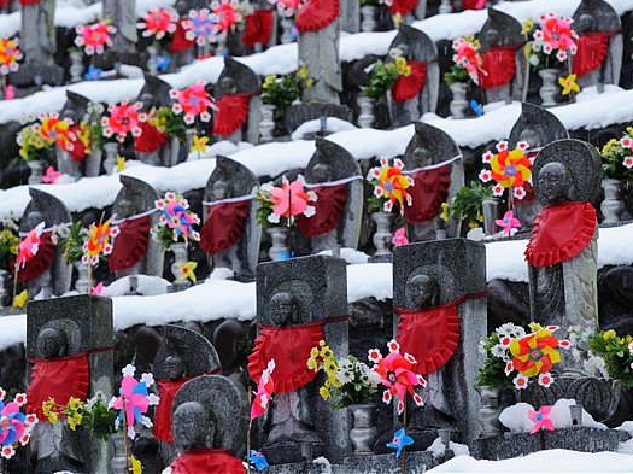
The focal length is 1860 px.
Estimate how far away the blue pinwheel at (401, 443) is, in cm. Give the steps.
Edge pixels: (387, 447), (405, 430)
Actual span ≈ 18.1 cm
Apparent span = √((405 − 387)² + (447 − 430)²) = 25 px
Distance from the camera = focal length × actual span / apparent span = 1860 × 18.1 / 25 = 1346.6 cm
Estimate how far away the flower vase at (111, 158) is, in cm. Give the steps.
Edge pixels: (110, 142), (109, 175)
Actual span ≈ 37.1 cm
Apparent span = √((110 − 109)² + (175 − 142)²) = 33 px
Distance from the camera = focal length × actual span / apparent span = 1860 × 37.1 / 33 = 2091.1 cm
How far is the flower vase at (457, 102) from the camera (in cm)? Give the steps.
Edge pixels: (459, 82), (458, 119)
Actual span ≈ 38.1 cm
Apparent span = √((459 − 458)² + (119 − 82)²) = 37 px
Distance from the camera = focal length × actual span / apparent span = 1860 × 38.1 / 37 = 1915.3 cm
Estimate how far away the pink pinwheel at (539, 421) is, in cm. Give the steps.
Edge pixels: (543, 406), (547, 431)
Actual span ≈ 18.3 cm
Apparent span = √((547 − 543)² + (431 − 406)²) = 25 px
Distance from the camera = focal length × actual span / apparent span = 1860 × 18.3 / 25 = 1361.5 cm
